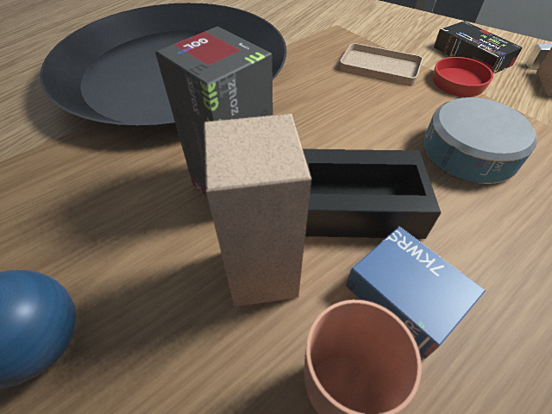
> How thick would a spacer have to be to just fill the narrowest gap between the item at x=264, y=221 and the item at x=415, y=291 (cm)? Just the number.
3.4
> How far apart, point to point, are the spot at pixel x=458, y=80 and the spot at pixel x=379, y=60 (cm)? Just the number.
9.4
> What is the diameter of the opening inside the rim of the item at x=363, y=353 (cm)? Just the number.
4.5
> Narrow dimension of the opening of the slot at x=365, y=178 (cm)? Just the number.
3.2
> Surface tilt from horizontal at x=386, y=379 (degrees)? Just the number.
84
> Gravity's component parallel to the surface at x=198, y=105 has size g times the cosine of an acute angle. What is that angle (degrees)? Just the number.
0
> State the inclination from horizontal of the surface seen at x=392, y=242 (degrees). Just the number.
0
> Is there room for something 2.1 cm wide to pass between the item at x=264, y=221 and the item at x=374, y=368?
Yes.
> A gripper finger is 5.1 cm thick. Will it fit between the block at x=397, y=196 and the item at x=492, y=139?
No.
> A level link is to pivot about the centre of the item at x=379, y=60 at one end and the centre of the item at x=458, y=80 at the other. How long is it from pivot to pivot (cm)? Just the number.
9.2
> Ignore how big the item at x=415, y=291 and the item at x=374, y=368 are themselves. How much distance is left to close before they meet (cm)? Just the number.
2.9
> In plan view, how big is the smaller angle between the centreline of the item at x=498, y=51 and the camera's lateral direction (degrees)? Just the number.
58
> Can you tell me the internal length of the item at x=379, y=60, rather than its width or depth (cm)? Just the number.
8.8
